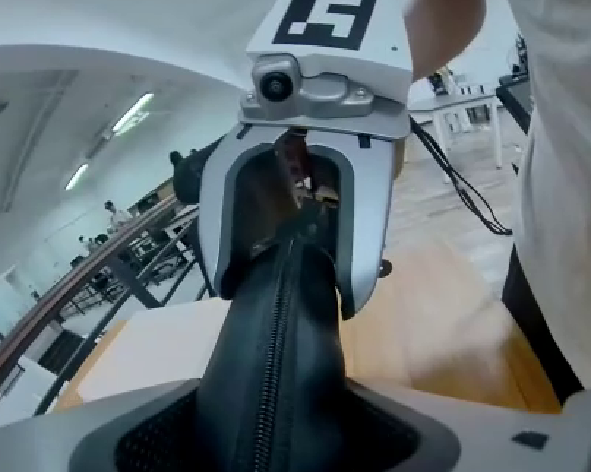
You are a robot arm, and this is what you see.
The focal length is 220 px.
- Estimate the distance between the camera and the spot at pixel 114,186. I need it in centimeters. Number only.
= 415.9
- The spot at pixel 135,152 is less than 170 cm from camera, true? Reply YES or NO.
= NO
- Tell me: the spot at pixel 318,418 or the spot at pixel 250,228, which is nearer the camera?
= spot at pixel 318,418
